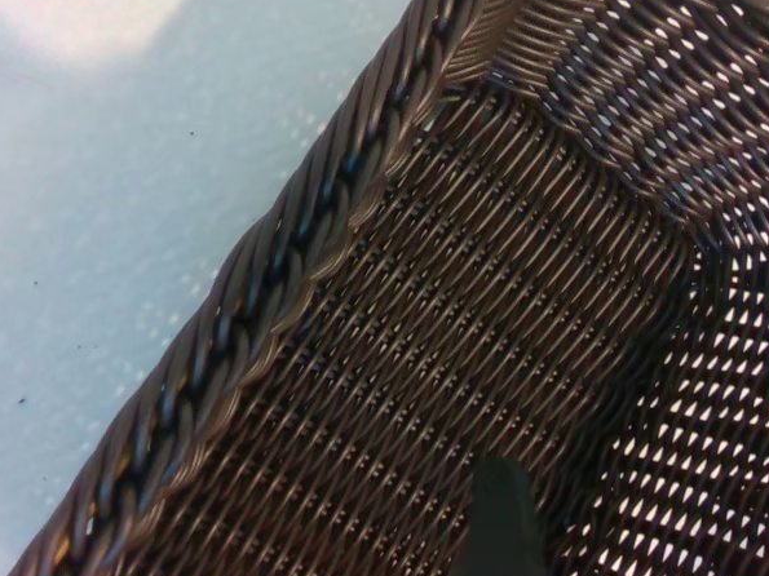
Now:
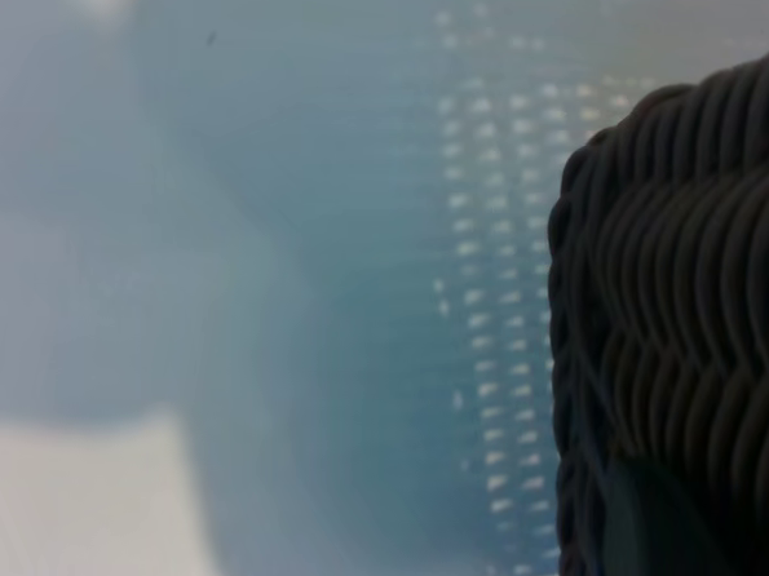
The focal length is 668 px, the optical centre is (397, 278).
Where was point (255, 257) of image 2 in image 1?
[213, 265]
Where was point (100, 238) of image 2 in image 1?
[122, 269]
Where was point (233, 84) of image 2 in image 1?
[183, 167]
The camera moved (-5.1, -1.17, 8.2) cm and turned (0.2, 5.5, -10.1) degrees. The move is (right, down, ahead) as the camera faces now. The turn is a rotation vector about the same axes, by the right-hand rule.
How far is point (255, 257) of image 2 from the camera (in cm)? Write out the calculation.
Match in image 1: (213, 265)
Lens distortion: small
Corrected for the turn = (213, 265) rotated by (-0.2, -5.5, 10.1) degrees = (147, 228)
Disparity in x = 147 - 255 = -108 px
Pixels from centre = 147 - 397 = -250 px
Depth = (focal length * move right - pixels from centre * move ahead) / disparity = (668 * (-5.1) - (-250) * 8.2) / (-108) = (-3406.8 - (-2050)) / (-108) = -1356.8 / (-108) = 12.6 cm
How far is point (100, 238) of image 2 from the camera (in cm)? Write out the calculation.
Match in image 1: (122, 269)
Lens distortion: small
Corrected for the turn = (122, 269) rotated by (-0.2, -5.5, 10.1) degrees = (50, 215)
Disparity in x = 50 - 100 = -50 px
Pixels from centre = 50 - 397 = -347 px
Depth = (focal length * move right - pixels from centre * move ahead) / disparity = (668 * (-5.1) - (-347) * 8.2) / (-50) = (-3406.8 - (-2845.4)) / (-50) = -561.4 / (-50) = 11.2 cm
